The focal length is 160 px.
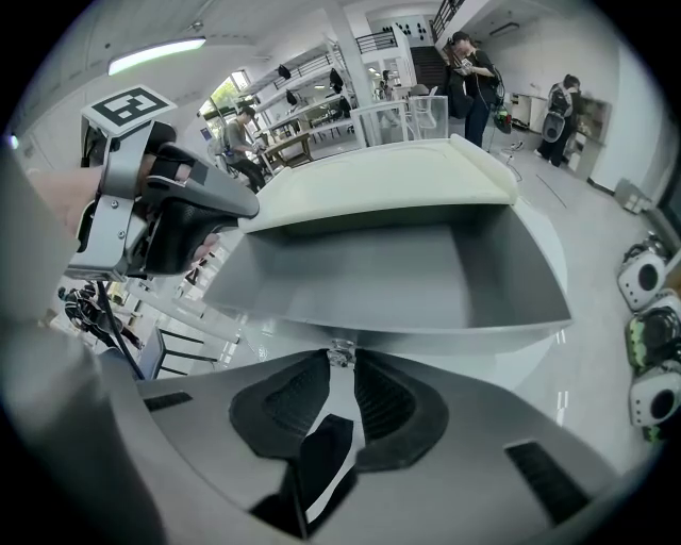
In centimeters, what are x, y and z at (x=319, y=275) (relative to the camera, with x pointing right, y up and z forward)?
(-2.5, -0.5, 16.7)

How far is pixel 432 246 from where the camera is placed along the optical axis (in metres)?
0.147

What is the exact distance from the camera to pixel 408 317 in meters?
0.125

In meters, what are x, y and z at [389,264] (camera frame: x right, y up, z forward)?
(0.044, 0.006, 0.149)

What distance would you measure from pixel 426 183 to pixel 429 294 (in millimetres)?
90

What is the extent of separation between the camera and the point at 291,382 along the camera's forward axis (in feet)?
0.214

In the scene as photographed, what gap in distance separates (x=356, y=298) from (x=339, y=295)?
16mm

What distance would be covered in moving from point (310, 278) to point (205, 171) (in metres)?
0.137

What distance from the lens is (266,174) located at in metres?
2.997

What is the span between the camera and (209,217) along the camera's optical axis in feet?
0.409

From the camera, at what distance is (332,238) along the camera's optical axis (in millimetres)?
191

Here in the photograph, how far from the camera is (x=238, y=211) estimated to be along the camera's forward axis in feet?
0.432

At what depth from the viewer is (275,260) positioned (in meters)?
0.197

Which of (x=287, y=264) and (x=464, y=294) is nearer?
(x=464, y=294)

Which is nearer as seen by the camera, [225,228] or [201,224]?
[201,224]

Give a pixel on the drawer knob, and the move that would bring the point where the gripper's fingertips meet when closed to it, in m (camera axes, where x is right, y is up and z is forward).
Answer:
(338, 352), offset (0.004, -0.002, -0.006)

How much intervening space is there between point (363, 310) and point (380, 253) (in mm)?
59

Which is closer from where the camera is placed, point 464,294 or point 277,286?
point 464,294
